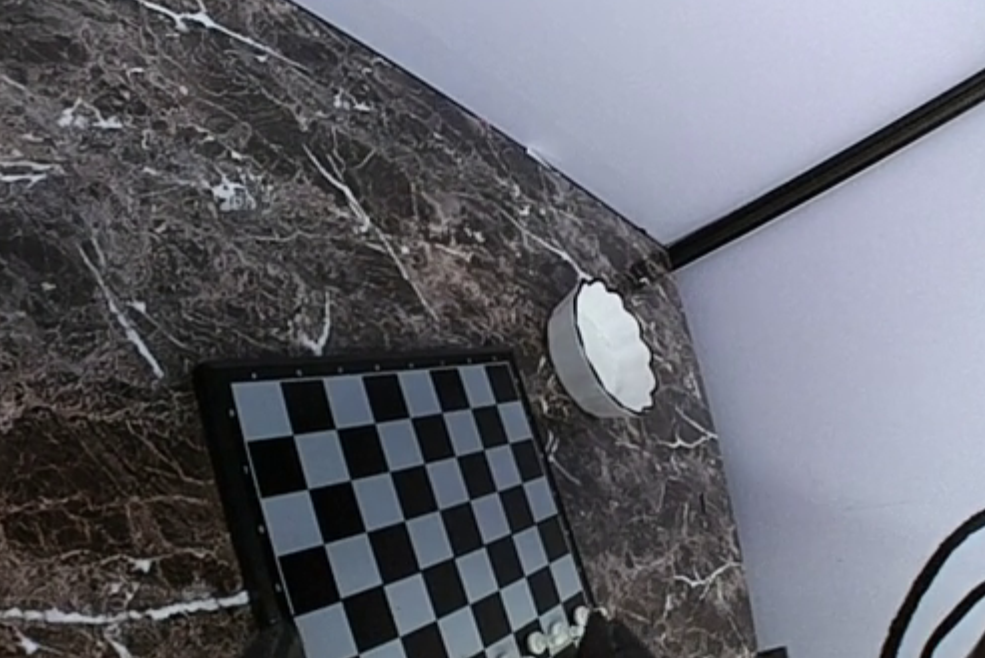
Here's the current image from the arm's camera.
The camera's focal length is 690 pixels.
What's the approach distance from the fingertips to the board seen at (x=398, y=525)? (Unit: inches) 9.6 inches
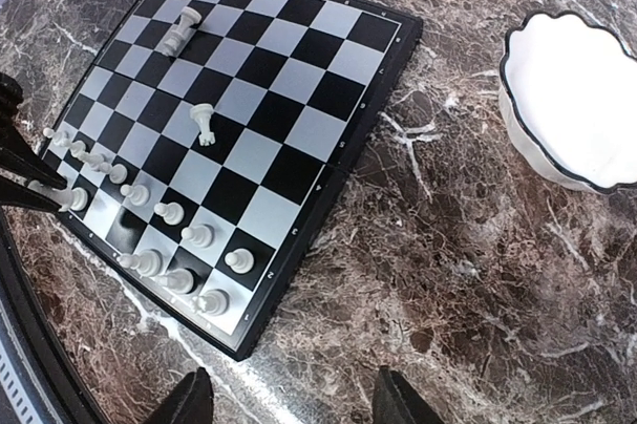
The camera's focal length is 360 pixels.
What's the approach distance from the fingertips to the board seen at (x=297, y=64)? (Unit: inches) 8.3 inches
